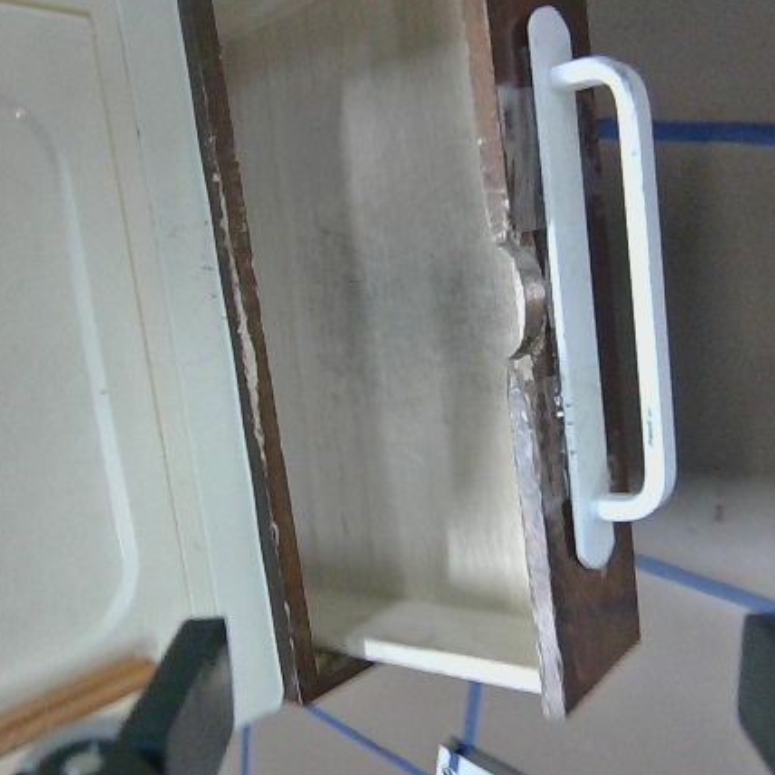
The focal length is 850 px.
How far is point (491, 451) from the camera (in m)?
0.389
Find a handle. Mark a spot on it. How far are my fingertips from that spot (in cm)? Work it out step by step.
Where the fingertips would meet: at (483, 626), depth ≈ 15.9 cm
Handle: at (562, 75), depth ≈ 29.2 cm
Ahead = object depth - fingertip depth = 29.2 - 15.9 = 13.3 cm
Right of the fingertips ≈ 3.7 cm
Down from the fingertips ≈ -15.8 cm
Total distance = √(ahead² + right² + down²) = √(13.3² + 3.7² + (-15.8)²) = 21.0 cm
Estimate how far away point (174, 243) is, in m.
0.336
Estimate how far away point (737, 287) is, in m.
0.424
